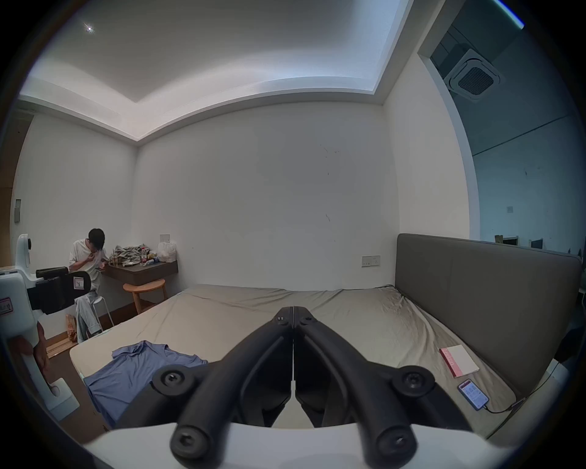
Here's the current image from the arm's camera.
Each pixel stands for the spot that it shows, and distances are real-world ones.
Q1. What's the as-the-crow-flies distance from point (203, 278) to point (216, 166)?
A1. Roughly 118 cm.

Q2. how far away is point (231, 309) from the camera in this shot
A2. Roughly 113 cm.

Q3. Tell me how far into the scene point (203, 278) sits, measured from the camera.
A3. Roughly 164 cm.

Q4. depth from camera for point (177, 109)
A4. Roughly 151 cm.

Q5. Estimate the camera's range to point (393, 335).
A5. Roughly 73 cm.

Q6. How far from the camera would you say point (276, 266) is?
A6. Roughly 155 cm.

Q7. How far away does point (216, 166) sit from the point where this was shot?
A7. Roughly 157 cm.

